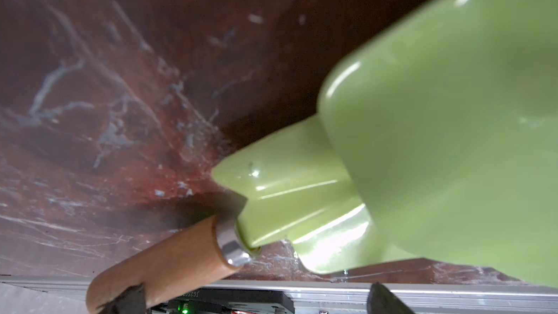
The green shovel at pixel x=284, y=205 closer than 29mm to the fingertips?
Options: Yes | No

No

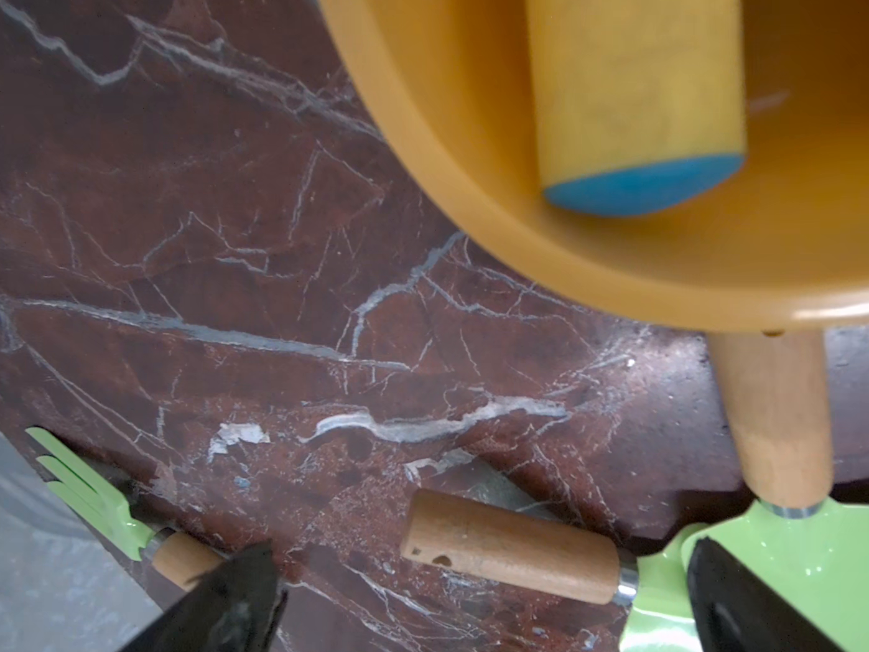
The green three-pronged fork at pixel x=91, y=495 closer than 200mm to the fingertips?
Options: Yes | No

No

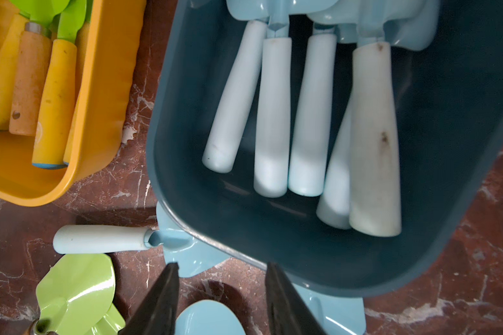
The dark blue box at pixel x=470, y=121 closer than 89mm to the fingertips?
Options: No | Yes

No

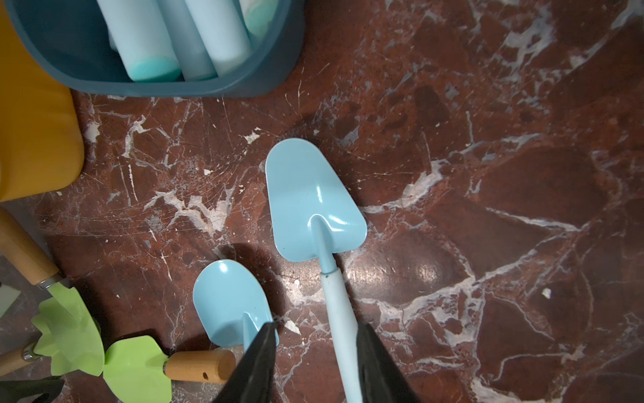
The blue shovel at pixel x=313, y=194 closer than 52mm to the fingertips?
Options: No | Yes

No

